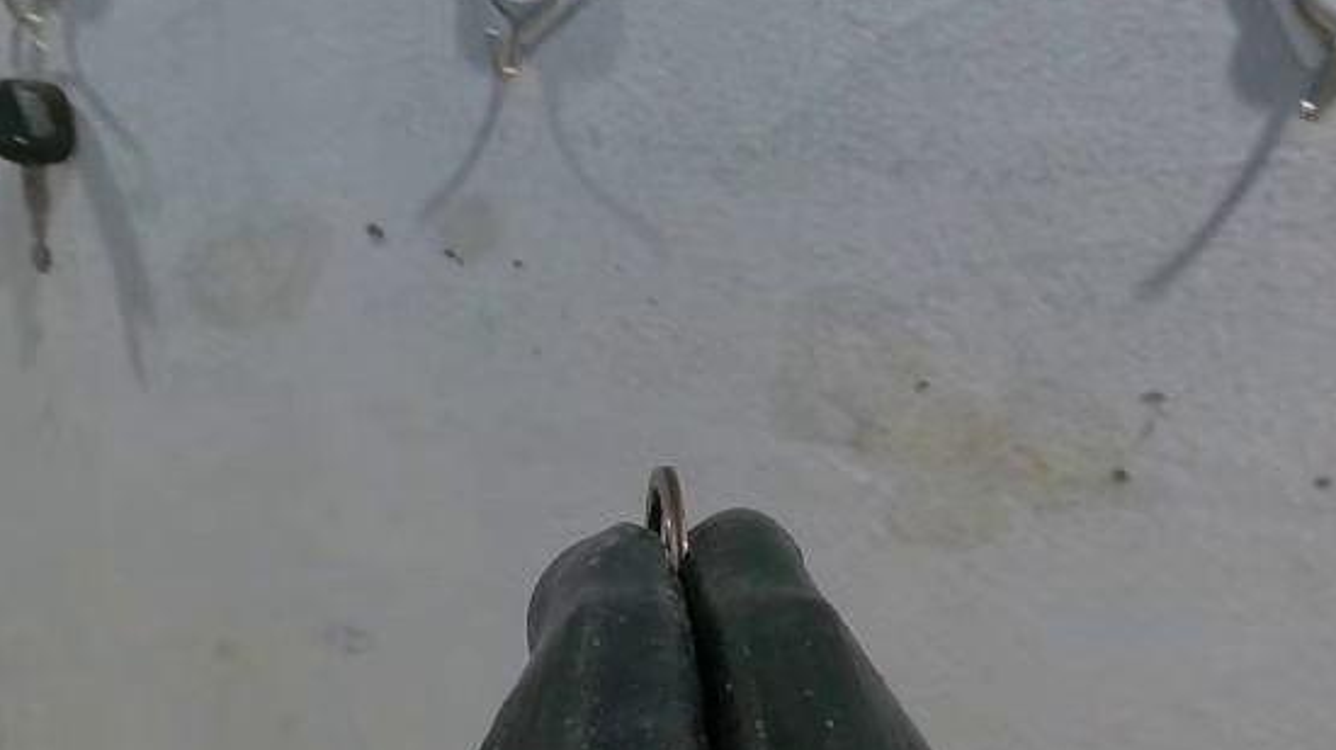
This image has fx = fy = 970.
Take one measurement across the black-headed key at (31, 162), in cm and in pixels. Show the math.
True span ≈ 8.7 cm
Opposite edges: (31, 81), (31, 260)
Apparent span = 260 − 81 = 179 px
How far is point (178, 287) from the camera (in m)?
0.449
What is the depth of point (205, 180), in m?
0.428
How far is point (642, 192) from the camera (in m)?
0.363
